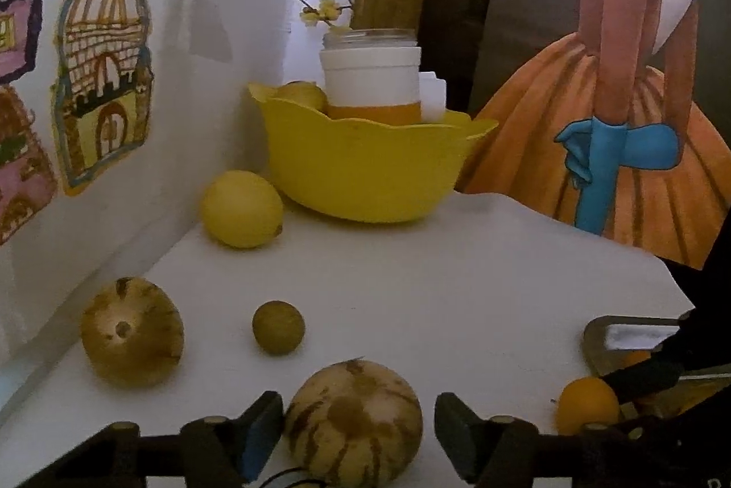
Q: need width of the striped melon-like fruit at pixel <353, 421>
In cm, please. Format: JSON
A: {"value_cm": 4.8}
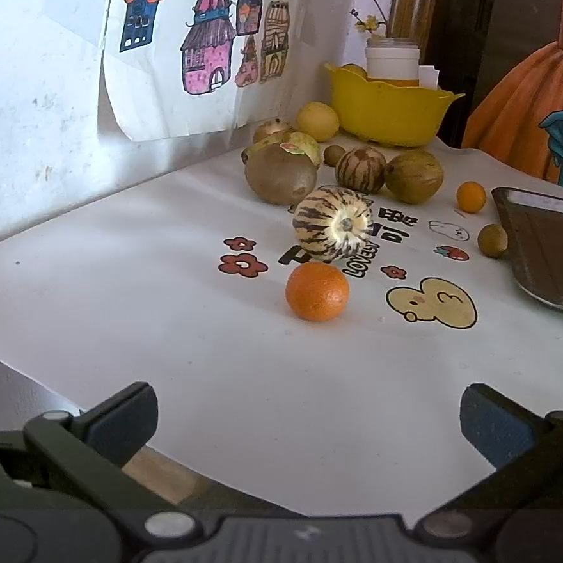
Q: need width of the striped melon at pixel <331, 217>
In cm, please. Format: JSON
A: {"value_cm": 5.1}
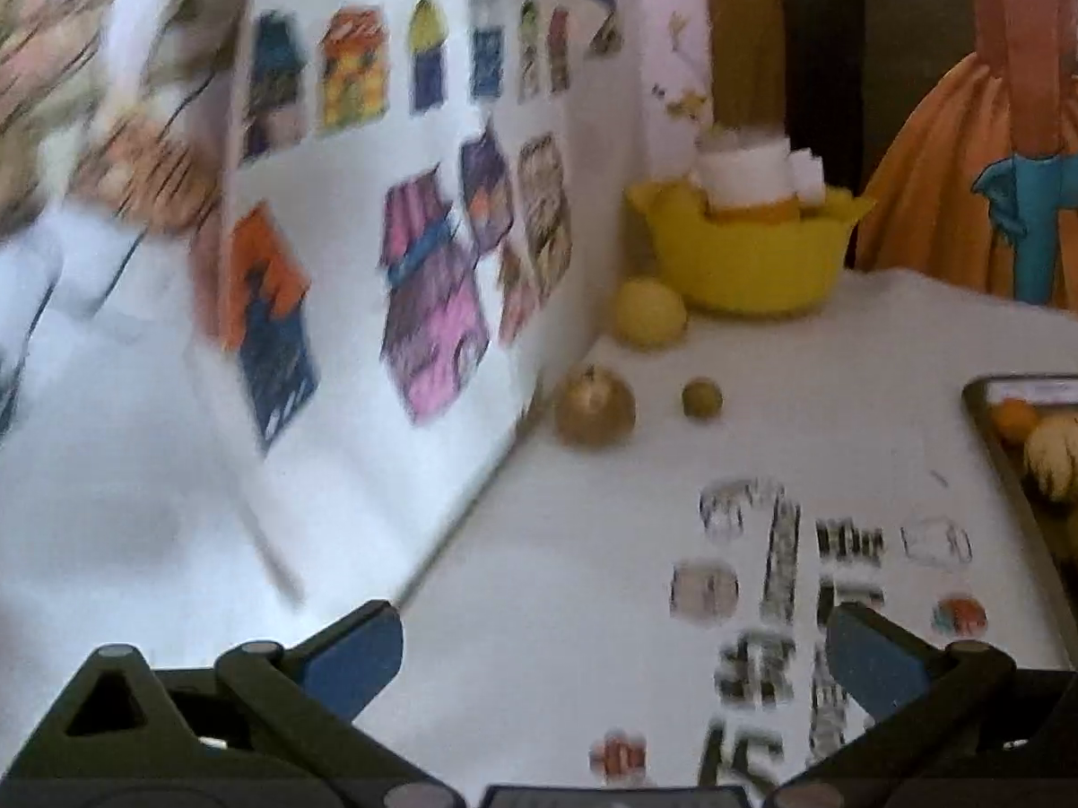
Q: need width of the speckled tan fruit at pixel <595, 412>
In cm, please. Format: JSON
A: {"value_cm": 4.9}
